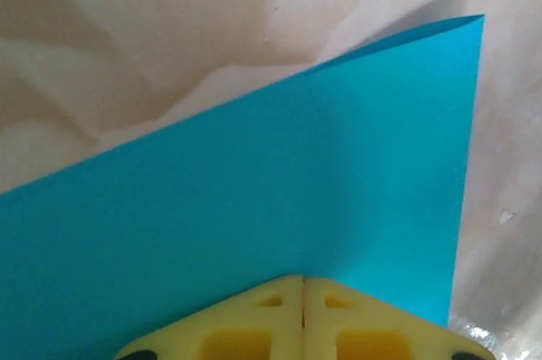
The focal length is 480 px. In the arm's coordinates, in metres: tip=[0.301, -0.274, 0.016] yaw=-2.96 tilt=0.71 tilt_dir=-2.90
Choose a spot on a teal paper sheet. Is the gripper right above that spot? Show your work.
Teal paper sheet: pixel (327, 173)
Spot straight below the gripper: (298, 297)
Error right in the image ≈ 0.005 m
Error up in the image ≈ 0.029 m
Image right, in the arm's axes = (cos(yaw), sin(yaw)) = (cos(-2.96), sin(-2.96)) = (-0.984, -0.181)
Image up, in the arm's axes = (-sin(yaw), cos(yaw)) = (0.181, -0.984)
Move = error right × image right + error up × image up = 0.005 × (-0.984, -0.181) + 0.029 × (0.181, -0.984) = (0.000, -0.029) m
New position = tip + move = (0.301, -0.274) + (0.000, -0.029) = (0.301, -0.303) m
Length of the move = √(0.000² + (-0.029)²) = 0.029 m
Lined up (within 0.02 m)? 0.029 ≥ 0.02, so no
